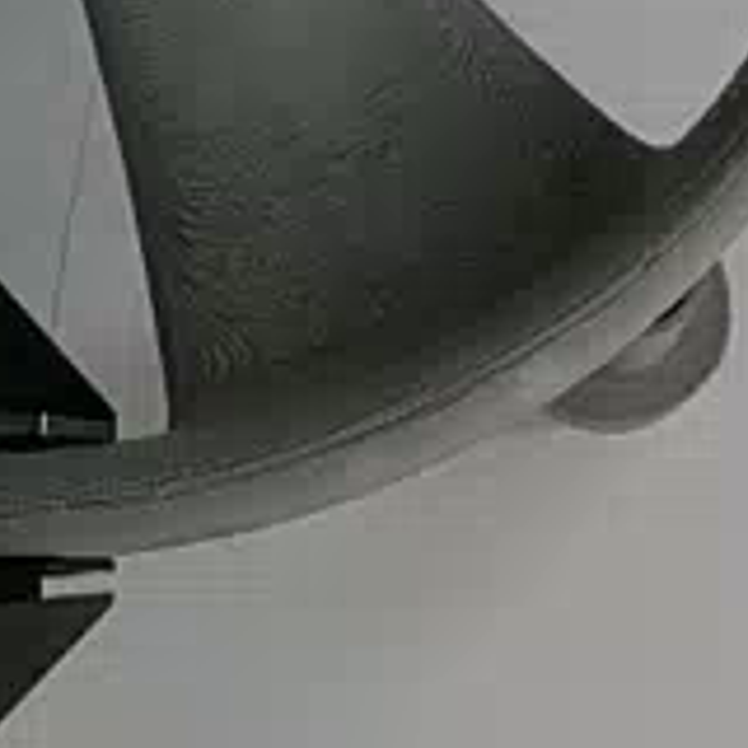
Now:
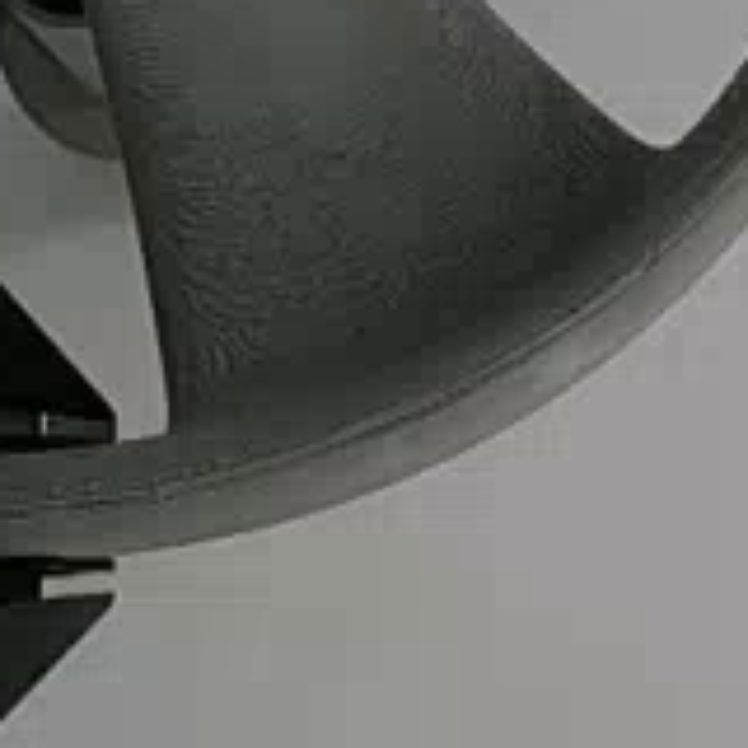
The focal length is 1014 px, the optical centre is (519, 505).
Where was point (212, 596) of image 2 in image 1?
out of view
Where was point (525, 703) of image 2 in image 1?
out of view
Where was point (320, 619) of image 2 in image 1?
out of view
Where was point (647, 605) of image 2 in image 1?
out of view
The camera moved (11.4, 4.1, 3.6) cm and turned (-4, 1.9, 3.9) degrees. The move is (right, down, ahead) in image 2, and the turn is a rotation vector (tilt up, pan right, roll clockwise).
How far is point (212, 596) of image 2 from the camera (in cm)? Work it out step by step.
In image 1: out of view, so can't triangulate
Depth ≈ 33.6 cm
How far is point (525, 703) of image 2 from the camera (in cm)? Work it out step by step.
In image 1: out of view, so can't triangulate
Depth ≈ 34.3 cm
